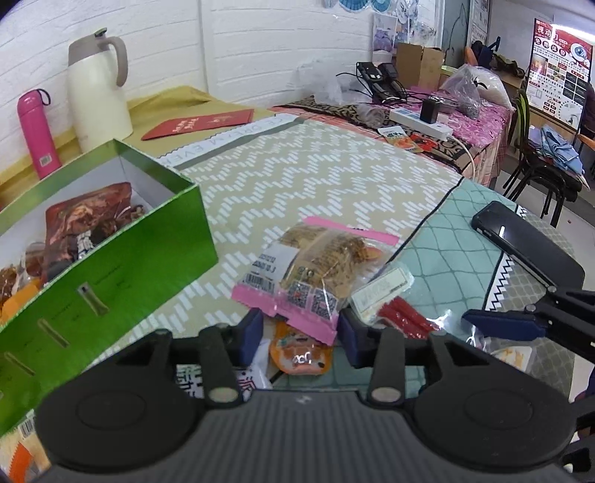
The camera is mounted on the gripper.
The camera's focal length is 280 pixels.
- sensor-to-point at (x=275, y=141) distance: 370 mm
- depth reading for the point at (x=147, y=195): 245 mm
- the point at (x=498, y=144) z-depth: 968 mm
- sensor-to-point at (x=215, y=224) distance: 235 mm
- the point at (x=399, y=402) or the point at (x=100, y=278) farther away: The point at (x=100, y=278)
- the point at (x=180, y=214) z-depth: 153 mm
